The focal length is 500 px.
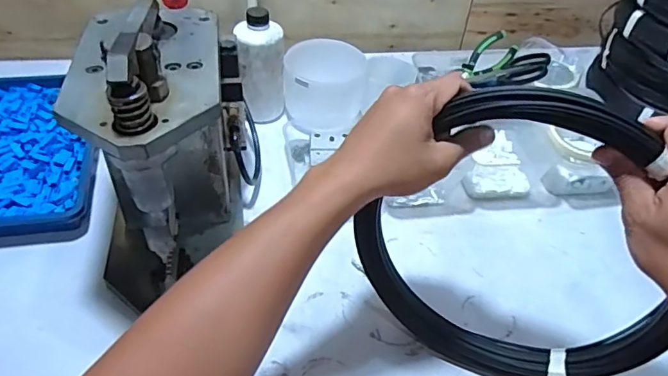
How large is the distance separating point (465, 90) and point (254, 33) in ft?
1.269

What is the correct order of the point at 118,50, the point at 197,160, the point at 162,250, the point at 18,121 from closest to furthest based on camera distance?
1. the point at 118,50
2. the point at 162,250
3. the point at 197,160
4. the point at 18,121

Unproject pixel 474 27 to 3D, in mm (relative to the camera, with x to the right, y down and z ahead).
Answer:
(302, -344, 1096)

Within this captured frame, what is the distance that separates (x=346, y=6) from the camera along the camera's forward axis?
1.025 m

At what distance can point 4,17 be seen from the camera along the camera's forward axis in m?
0.929

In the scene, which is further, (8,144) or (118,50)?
(8,144)

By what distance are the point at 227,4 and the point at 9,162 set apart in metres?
0.505

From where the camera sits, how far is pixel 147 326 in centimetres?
31.9

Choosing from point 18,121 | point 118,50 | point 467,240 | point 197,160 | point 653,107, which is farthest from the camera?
point 653,107

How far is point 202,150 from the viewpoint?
0.530 meters

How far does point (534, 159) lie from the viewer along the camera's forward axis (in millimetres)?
727

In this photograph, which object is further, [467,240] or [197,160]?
[467,240]

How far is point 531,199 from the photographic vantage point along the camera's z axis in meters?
0.694

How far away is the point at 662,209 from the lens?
337mm

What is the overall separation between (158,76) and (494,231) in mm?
443

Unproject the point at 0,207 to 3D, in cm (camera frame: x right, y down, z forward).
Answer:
(-40.1, 2.4, 59.9)

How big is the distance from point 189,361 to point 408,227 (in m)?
0.383

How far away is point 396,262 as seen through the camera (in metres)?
0.595

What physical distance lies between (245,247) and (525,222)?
17.33 inches

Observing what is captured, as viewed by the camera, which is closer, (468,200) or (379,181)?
(379,181)

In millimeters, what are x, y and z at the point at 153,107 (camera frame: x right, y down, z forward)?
(-150, -66, 417)

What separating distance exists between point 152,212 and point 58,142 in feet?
1.047

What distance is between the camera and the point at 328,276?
0.579 m
